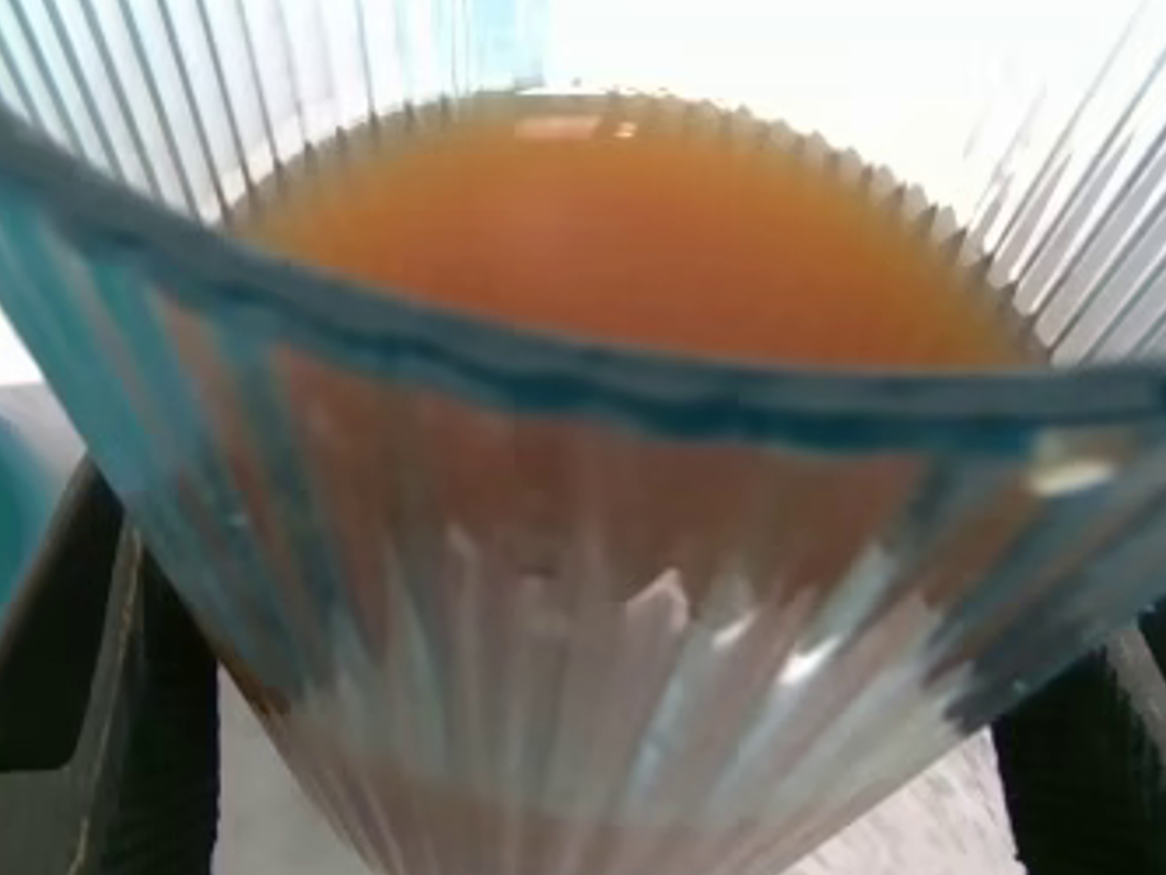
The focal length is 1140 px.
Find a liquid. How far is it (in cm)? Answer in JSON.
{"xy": [597, 218], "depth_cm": 11.9}
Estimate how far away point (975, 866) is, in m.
0.28
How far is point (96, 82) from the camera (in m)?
0.09
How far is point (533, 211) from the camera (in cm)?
11.9
